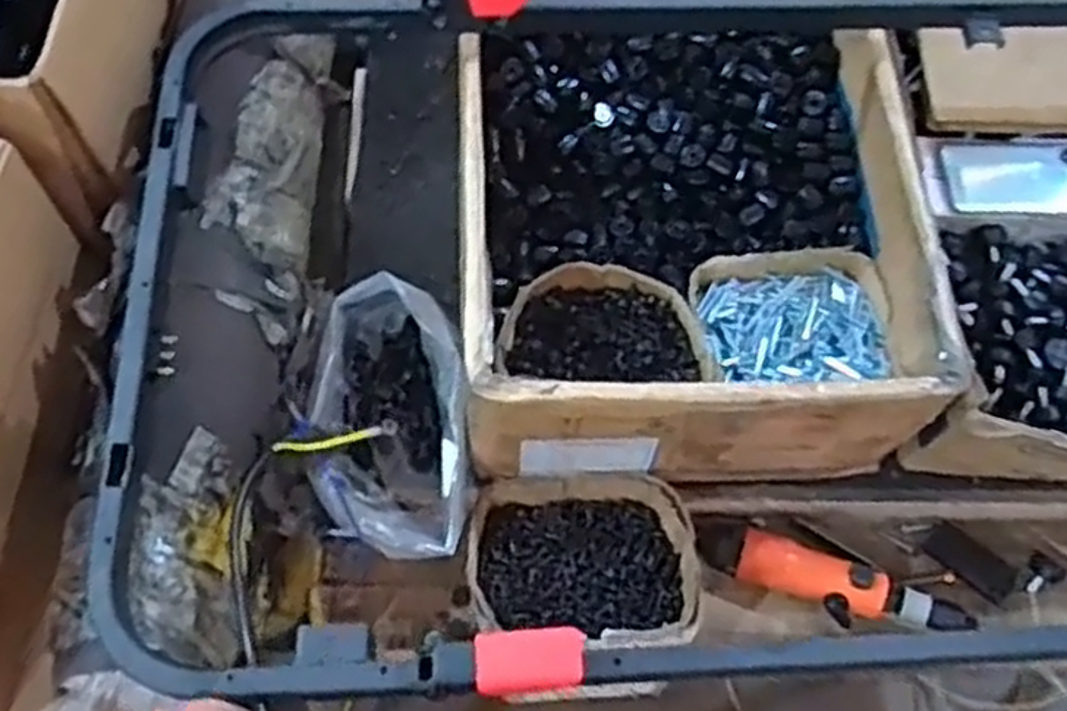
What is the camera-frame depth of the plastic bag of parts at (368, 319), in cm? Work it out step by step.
Edges: (378, 272), (398, 559)
Physical span parallel to the image plane ≈ 22.2 cm
Span in pixels = √((398 − 378)² + (559 − 272)²) = 288 px
Focal length ≈ 1030 px
Depth = focal length × physical span ÷ span in pixels = 1030 × 22.2 ÷ 288 = 79.4 cm
